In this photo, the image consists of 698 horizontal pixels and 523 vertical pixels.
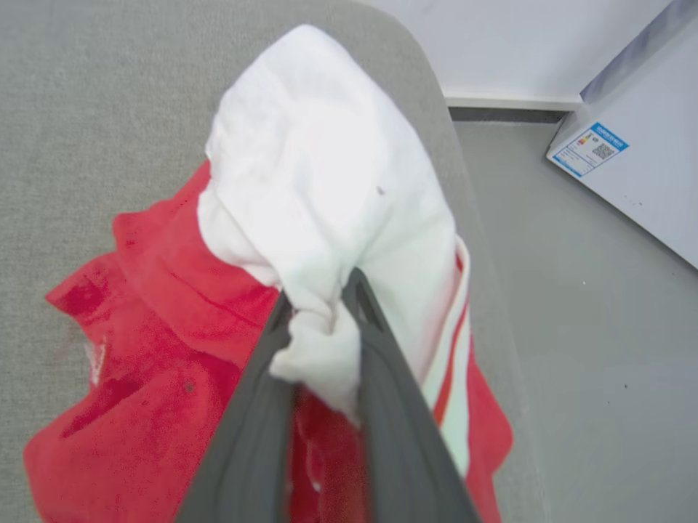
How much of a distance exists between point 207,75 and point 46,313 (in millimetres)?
179

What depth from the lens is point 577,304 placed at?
0.676 m

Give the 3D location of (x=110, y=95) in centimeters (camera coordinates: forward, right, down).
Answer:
(21.0, -15.1, -10.6)

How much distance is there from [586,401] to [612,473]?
0.115 metres

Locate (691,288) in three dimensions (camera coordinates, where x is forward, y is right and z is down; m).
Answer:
(0.750, 0.704, 0.055)

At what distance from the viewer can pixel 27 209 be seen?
0.174 metres

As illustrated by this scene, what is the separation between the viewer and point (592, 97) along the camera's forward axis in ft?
2.357

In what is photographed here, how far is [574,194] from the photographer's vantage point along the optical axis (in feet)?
2.507

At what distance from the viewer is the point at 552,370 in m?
0.625

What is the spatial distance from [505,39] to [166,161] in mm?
625

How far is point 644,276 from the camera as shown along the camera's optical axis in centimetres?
73.4

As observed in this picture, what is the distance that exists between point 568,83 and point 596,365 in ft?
1.782

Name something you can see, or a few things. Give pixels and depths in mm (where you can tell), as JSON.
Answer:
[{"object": "garment", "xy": [324, 146]}, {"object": "floor", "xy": [586, 327], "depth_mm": 666}]

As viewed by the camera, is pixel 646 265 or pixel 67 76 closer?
pixel 67 76

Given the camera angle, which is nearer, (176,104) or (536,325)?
(176,104)

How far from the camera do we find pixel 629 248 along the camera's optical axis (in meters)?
0.749

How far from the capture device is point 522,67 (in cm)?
66.1

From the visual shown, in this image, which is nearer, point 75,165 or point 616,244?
point 75,165
